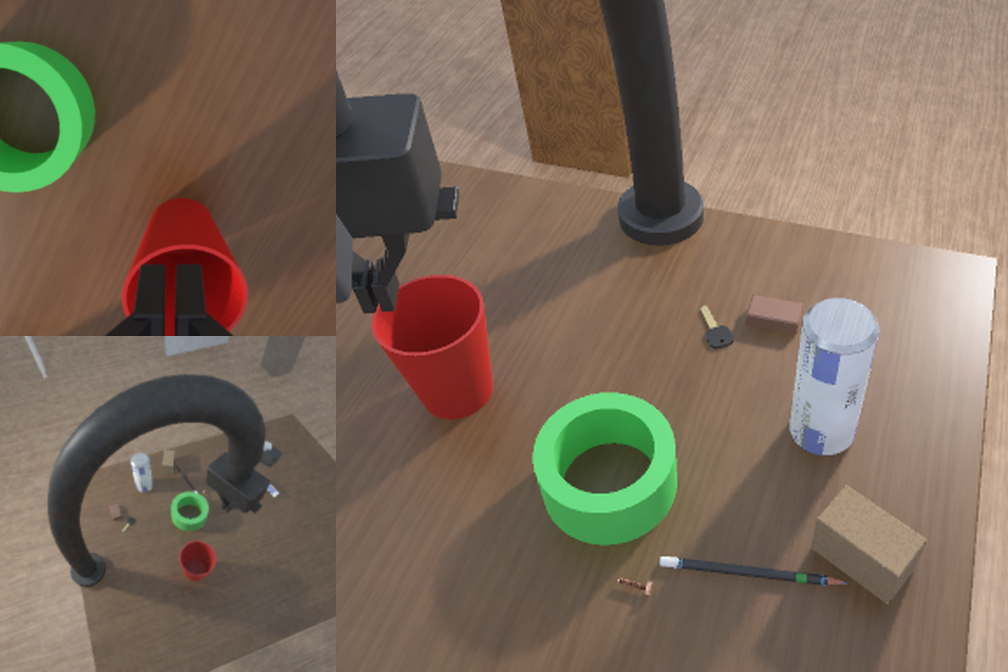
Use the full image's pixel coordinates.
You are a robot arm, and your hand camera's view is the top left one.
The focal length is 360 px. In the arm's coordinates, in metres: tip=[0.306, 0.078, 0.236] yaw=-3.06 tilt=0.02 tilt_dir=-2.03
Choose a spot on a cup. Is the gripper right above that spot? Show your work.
Cup: pixel (190, 233)
Where the gripper would land: (171, 129)
Error right in the image: about 0.015 m
Error up in the image: about -0.054 m
Image right, in the arm's axes = (cos(yaw), sin(yaw)) = (cos(-3.06), sin(-3.06)) = (-0.997, -0.082)
Image up, in the arm's axes = (-sin(yaw), cos(yaw)) = (0.082, -0.997)
Move = error right * image right + error up * image up = 0.015 * (-0.997, -0.082) + (-0.054) * (0.082, -0.997) = (-0.019, 0.053) m
Goal = tip + move = (0.306, 0.078) + (-0.019, 0.053) = (0.287, 0.131) m
Distance to move = sqrt((-0.019)^2 + 0.053^2) = 0.056 m
Lined up (within 0.02 m)? 0.056 >= 0.02, so no
